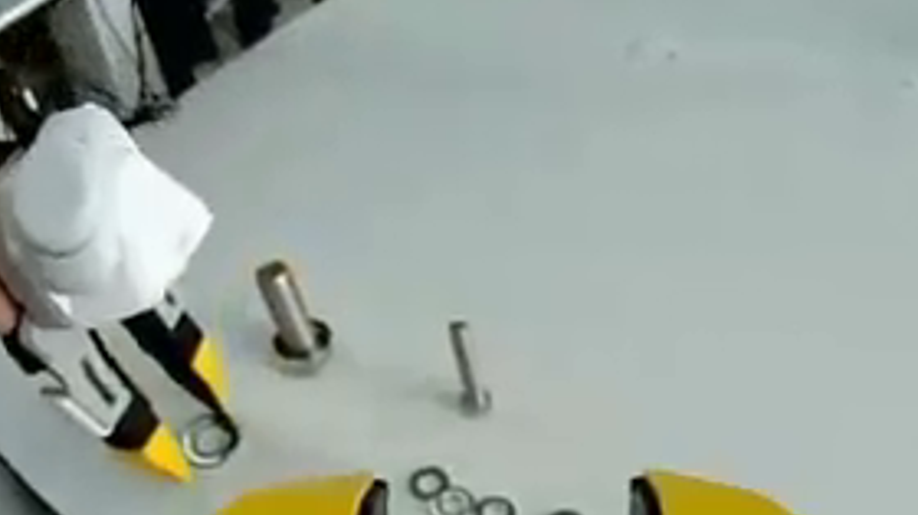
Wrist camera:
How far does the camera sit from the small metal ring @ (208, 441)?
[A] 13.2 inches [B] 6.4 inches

[A]

